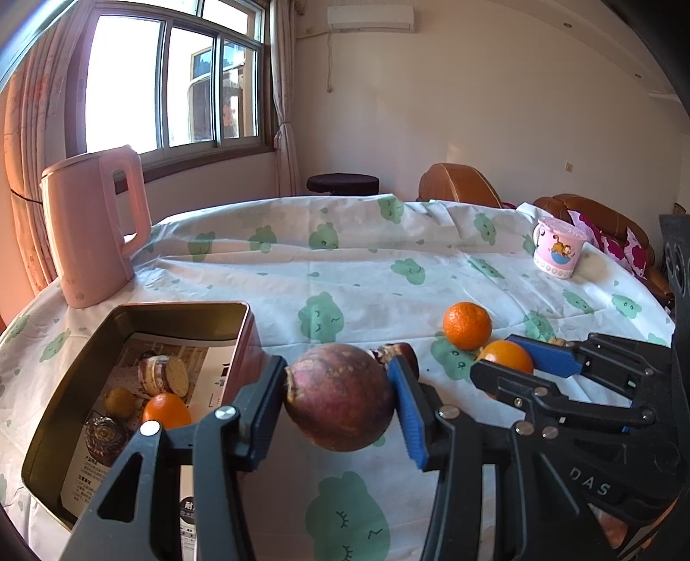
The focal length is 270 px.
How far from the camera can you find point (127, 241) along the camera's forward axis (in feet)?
0.986

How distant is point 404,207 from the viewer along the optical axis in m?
0.408

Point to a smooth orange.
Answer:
(507, 355)

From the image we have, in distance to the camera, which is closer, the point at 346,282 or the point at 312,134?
the point at 346,282

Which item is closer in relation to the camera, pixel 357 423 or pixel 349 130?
pixel 357 423

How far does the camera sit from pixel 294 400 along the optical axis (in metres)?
0.091

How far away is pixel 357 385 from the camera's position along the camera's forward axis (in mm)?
91

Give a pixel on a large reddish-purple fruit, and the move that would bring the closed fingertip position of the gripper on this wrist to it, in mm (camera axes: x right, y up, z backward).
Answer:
(338, 396), offset (1, -1, 43)

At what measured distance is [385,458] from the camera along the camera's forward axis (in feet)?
0.449

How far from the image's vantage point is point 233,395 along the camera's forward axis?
13.6 centimetres

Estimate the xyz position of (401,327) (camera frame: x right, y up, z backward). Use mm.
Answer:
(60, -30, -241)

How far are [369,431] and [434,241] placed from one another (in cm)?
35.9

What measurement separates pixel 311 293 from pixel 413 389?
20.2 centimetres

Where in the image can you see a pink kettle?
[92,229]

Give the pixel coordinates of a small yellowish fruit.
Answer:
(120, 402)

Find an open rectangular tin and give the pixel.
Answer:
(143, 389)

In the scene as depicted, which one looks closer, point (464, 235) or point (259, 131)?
point (464, 235)

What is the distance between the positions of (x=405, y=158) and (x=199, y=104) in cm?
178.7

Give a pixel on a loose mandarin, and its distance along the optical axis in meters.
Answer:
(467,325), 0.201 meters

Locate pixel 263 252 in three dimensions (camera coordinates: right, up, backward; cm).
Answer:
(-10.2, 5.9, -35.0)

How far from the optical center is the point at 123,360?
18.4 centimetres

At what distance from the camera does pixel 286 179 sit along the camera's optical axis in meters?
2.142

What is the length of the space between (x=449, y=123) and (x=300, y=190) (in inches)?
60.01
